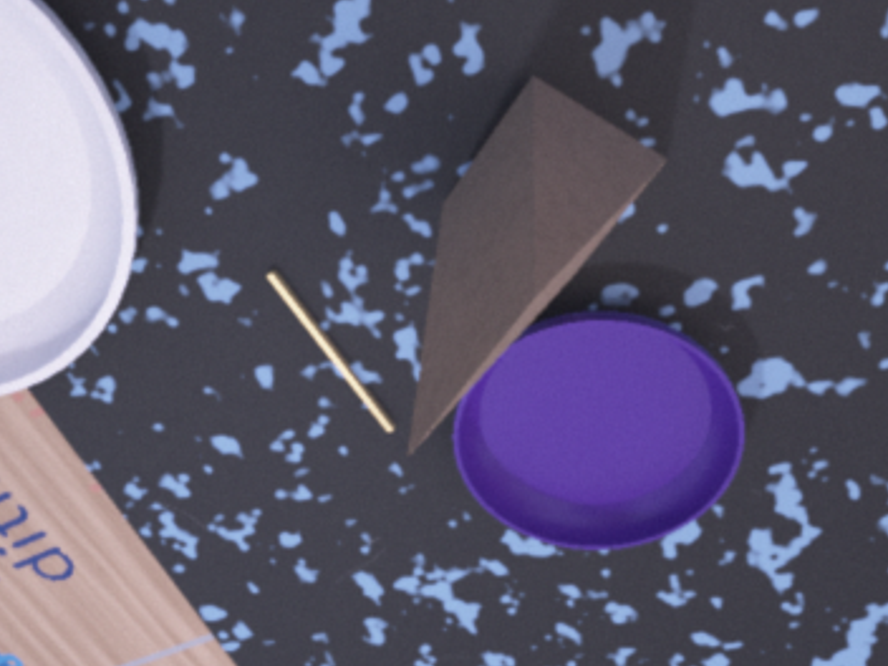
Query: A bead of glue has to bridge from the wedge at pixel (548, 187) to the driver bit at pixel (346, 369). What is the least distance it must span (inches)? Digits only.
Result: 1.9
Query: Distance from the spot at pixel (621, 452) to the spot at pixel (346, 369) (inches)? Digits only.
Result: 3.2
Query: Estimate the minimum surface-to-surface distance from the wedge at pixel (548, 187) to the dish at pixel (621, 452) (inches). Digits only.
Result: 0.3
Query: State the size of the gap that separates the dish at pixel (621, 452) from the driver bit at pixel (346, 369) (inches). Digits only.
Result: 0.8
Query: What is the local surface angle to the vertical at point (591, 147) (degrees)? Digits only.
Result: 0
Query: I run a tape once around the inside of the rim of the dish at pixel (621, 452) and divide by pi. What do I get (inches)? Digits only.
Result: 2.9
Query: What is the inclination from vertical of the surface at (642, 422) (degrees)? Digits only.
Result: 90
